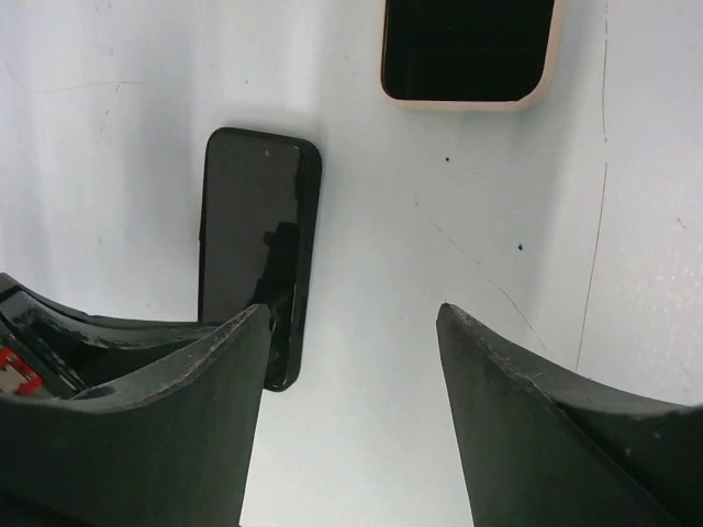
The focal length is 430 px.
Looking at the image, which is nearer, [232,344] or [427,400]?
[232,344]

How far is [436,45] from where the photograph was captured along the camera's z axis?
7.69 inches

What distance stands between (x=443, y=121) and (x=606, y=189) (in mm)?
79

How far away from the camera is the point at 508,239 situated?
0.660 feet

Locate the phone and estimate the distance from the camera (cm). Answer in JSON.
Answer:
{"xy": [255, 242], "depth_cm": 25.6}

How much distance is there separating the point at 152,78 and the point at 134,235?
0.114 m

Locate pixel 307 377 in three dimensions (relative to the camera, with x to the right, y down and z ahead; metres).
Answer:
(-0.032, 0.071, 0.272)

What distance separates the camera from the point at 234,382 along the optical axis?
0.356 ft

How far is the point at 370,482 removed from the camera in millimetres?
265

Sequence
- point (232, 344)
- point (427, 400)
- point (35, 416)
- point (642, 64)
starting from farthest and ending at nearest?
point (427, 400) → point (642, 64) → point (232, 344) → point (35, 416)

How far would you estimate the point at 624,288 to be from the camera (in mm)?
185

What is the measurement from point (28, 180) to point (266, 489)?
13.03 inches

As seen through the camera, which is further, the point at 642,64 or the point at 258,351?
the point at 642,64

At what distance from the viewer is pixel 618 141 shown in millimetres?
177

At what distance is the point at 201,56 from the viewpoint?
268mm

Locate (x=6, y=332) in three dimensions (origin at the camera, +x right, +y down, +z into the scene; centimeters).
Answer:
(-12.8, 2.4, 15.5)

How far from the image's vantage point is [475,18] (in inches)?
7.31

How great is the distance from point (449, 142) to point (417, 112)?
0.022m
